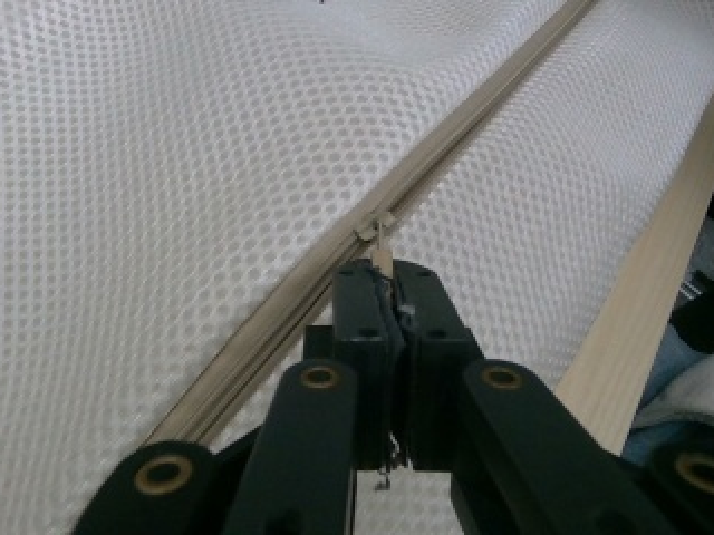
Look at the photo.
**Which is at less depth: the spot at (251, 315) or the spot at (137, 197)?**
the spot at (251, 315)

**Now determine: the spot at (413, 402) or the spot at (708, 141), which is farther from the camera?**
the spot at (708, 141)

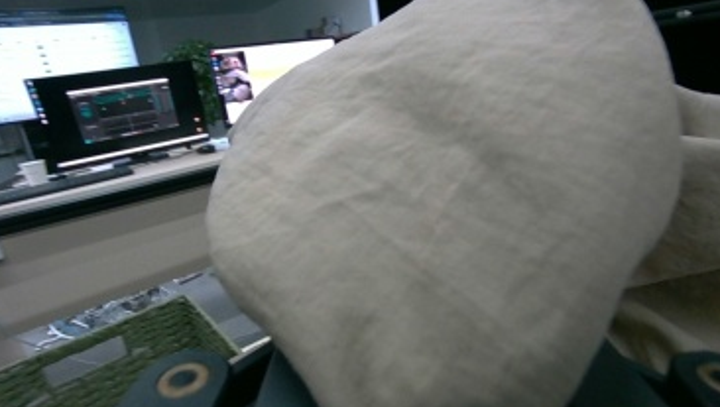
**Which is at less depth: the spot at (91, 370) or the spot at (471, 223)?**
the spot at (471, 223)

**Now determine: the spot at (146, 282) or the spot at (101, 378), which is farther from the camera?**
the spot at (146, 282)

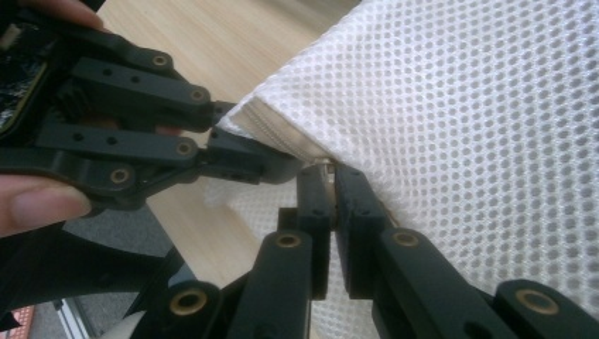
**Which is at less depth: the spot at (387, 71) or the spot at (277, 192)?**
the spot at (387, 71)

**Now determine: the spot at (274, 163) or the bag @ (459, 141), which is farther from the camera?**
the spot at (274, 163)

